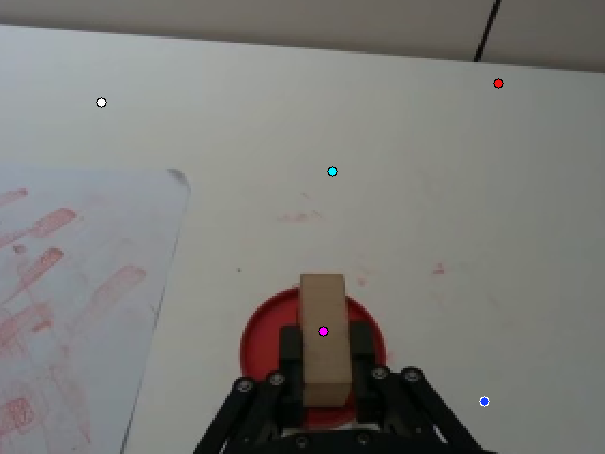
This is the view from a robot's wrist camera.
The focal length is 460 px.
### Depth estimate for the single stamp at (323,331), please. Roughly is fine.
The depth is 0.17 m.

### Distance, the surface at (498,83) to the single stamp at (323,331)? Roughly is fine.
I'd say 0.27 m.

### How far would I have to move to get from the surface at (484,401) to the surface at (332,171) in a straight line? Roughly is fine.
Roughly 0.15 m in a straight line.

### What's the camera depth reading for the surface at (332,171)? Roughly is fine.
Depth: 0.29 m.

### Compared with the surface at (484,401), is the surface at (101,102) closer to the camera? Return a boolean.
false

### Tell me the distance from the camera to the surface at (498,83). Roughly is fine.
Looks like 0.35 m.

